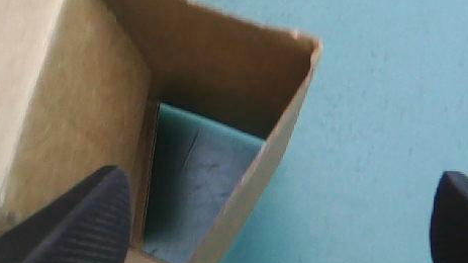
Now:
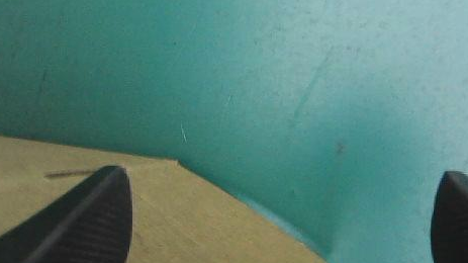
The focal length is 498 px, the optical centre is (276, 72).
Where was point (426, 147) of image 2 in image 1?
[335, 81]
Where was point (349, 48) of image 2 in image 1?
[280, 15]
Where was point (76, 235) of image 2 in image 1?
on the gripper
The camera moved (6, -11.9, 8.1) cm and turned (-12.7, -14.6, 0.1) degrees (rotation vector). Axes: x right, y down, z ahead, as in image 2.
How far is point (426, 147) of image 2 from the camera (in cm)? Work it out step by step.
In image 1: (335, 81)
Lens distortion: small
With the camera's turn undone = (335, 81) rotated by (12.7, 14.6, -0.1) degrees = (474, -35)
Disparity in y = -35 - 147 = -182 px
Pixels from centre = -35 - 72 = -107 px
Depth = (focal length · move down - pixels from centre · move ahead) / disparity = (498 · (-11.9) - (-107) · 8.1) / (-182) = (-5926.2 - (-866.7)) / (-182) = -5059.5 / (-182) = 27.8 cm
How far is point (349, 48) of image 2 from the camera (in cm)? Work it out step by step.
In image 1: (280, 15)
Lens distortion: small
With the camera's turn undone = (280, 15) rotated by (12.7, 14.6, -0.1) degrees = (414, -107)
Disparity in y = -107 - 48 = -155 px
Pixels from centre = -107 - 72 = -179 px
Depth = (focal length · move down - pixels from centre · move ahead) / disparity = (498 · (-11.9) - (-179) · 8.1) / (-155) = (-5926.2 - (-1449.9)) / (-155) = -4476.3 / (-155) = 28.9 cm
